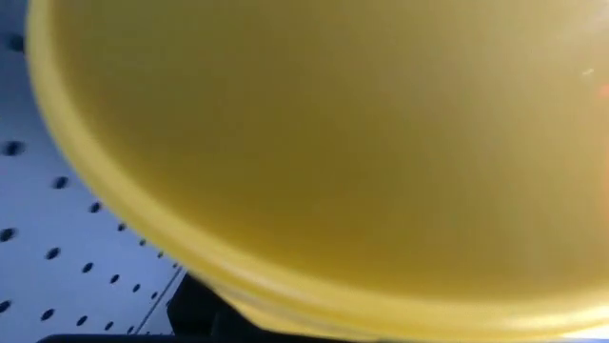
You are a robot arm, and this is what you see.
Operator: Quick check: how far is the point at 2,95 from the point at 60,189?
[A] 8.4 centimeters [B] 2.3 centimeters [C] 1.2 centimeters [D] 4.4 centimeters
Robot: D
Operator: Compute the norm of the vector from the point at 57,214 to the point at 13,273.
[A] 2.7 centimeters [B] 1.6 centimeters [C] 0.9 centimeters [D] 0.5 centimeters
Robot: A
Operator: distance from camera to the point at 60,189?
[A] 5.8 centimeters [B] 8.7 centimeters [C] 13.1 centimeters
Robot: C
Operator: Estimate how far from the lens the point at 29,260 is.
[A] 8.8 centimeters [B] 13.0 centimeters
Robot: B
Operator: Give me the range from the camera to the point at 13,273.
[A] 12.5 centimeters [B] 6.5 centimeters
Robot: A
Operator: How far does the camera sit from the point at 2,95?
[A] 87.5 centimeters [B] 20.6 centimeters [C] 42.5 centimeters [D] 10.0 centimeters
Robot: D
Operator: how far between the point at 104,230 and the point at 103,272
[A] 0.3 centimeters [B] 2.8 centimeters [C] 0.7 centimeters [D] 1.4 centimeters
Robot: B
Operator: How much further from the lens than the point at 57,214 is the point at 103,272?
[A] 6.1 centimeters [B] 3.6 centimeters [C] 10.1 centimeters
Robot: B
